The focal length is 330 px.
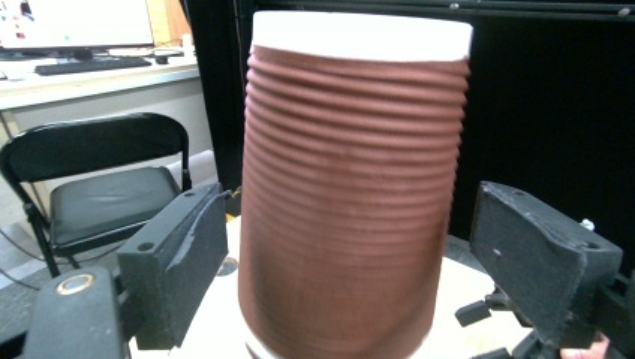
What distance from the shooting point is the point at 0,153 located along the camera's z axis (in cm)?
76.2

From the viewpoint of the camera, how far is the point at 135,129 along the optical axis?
0.90 meters

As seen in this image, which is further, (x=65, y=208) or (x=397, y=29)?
(x=65, y=208)

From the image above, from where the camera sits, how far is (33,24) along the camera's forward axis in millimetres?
1376

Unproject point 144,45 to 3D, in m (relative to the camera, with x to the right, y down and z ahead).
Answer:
(-0.934, -0.725, 1.739)

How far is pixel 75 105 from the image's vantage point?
130.5cm

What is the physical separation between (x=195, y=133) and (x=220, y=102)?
0.45m

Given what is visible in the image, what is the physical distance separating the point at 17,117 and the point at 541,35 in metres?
1.72

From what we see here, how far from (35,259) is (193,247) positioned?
1.66 meters

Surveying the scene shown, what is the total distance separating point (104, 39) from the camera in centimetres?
158.4

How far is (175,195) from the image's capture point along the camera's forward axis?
3.839 feet

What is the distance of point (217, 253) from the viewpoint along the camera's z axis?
3.58 inches

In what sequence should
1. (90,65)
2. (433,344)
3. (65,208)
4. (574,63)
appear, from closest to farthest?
(433,344) < (574,63) < (65,208) < (90,65)

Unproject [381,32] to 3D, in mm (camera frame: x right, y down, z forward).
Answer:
(15, -34, 75)

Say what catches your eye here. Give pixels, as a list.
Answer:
- top cup (352, 196)

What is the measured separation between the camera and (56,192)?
1.12 m

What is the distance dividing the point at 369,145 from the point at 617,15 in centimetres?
106.6

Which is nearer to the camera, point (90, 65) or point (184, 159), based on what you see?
point (184, 159)
